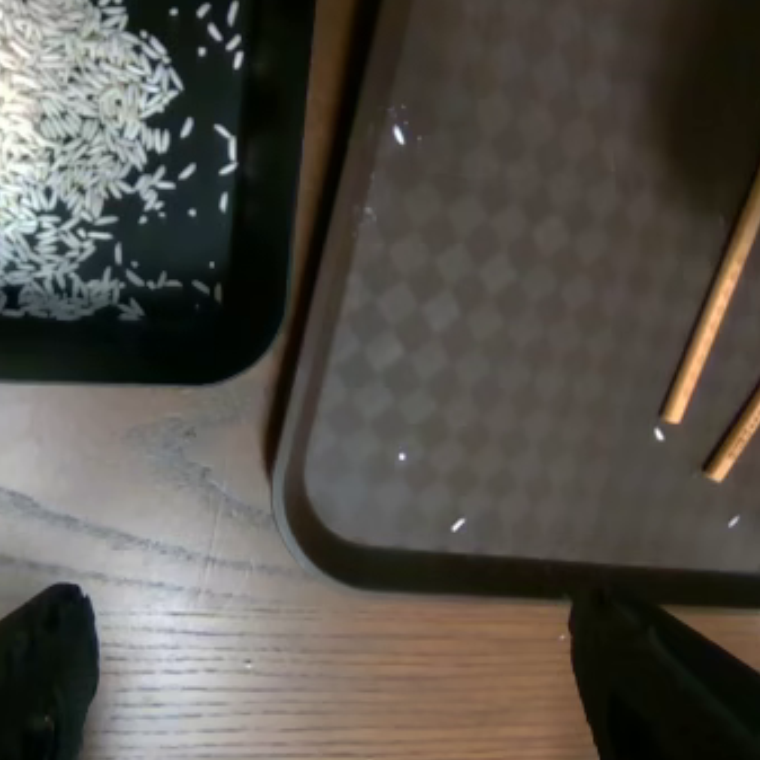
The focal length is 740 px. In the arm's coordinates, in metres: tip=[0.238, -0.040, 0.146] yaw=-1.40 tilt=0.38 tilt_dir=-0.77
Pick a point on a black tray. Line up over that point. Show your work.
Black tray: at (195, 346)
Where the gripper would land: (199, 396)
Offset right in the image ≈ 0.003 m
Offset up in the image ≈ 0.007 m
Image right, in the arm's axes = (cos(yaw), sin(yaw)) = (cos(-1.40), sin(-1.40)) = (0.170, -0.985)
Image up, in the arm's axes = (-sin(yaw), cos(yaw)) = (0.985, 0.170)
Move = offset right · image right + offset up · image up = 0.003 · (0.170, -0.985) + 0.007 · (0.985, 0.170) = (0.007, -0.002) m
Target = tip + move = (0.238, -0.040) + (0.007, -0.002) = (0.245, -0.042) m
Length of the move = √(0.007² + (-0.002)²) = 0.007 m
Lined up already (within 0.02 m)? 0.007 < 0.02, so yes
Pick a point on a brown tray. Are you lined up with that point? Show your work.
Brown tray: at (576, 86)
Where the gripper would land: (199, 396)
Offset right in the image ≈ 0.136 m
Offset up in the image ≈ 0.089 m
Image right, in the arm's axes = (cos(yaw), sin(yaw)) = (cos(-1.40), sin(-1.40)) = (0.170, -0.985)
Image up, in the arm's axes = (-sin(yaw), cos(yaw)) = (0.985, 0.170)
Move = offset right · image right + offset up · image up = 0.136 · (0.170, -0.985) + 0.089 · (0.985, 0.170) = (0.111, -0.119) m
Target = tip + move = (0.238, -0.040) + (0.111, -0.119) = (0.349, -0.159) m
Length of the move = √(0.111² + (-0.119)²) = 0.163 m
Lined up (within 0.02 m)? 0.163 ≥ 0.02, so no
